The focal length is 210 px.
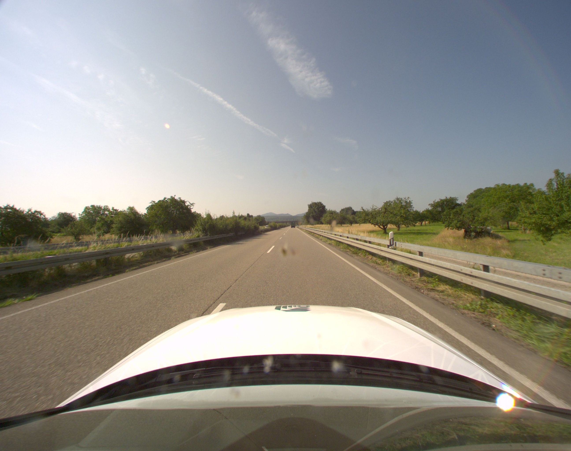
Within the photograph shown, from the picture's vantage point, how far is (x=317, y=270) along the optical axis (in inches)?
280

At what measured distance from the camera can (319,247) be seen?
47.1 feet

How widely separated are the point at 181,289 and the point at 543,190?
18.6 metres

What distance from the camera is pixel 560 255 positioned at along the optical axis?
1520 cm

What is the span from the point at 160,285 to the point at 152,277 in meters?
1.09

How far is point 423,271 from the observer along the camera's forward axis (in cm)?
606

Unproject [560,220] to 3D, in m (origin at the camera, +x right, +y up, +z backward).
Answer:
(14.77, 0.17, -11.62)

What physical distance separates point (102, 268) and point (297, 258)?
7457 mm

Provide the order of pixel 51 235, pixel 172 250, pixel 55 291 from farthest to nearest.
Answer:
pixel 51 235, pixel 172 250, pixel 55 291

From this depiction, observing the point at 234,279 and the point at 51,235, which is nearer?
the point at 234,279

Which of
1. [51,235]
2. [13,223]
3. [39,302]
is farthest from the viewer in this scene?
[51,235]

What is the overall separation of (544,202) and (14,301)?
21.4 metres

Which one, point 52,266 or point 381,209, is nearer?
point 52,266

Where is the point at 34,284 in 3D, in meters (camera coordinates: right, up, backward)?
(-6.83, -1.60, -5.72)

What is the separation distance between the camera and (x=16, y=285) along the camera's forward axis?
215 inches

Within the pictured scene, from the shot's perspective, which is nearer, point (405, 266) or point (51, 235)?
point (405, 266)

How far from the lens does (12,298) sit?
16.7 feet

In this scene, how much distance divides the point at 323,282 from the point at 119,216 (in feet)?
177

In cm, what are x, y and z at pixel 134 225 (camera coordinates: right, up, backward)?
(-3328, -17, -4572)

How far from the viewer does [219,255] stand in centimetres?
1126

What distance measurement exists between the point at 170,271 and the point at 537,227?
62.2ft

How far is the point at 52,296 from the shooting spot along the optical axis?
15.9ft

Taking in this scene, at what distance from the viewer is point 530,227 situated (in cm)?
1260
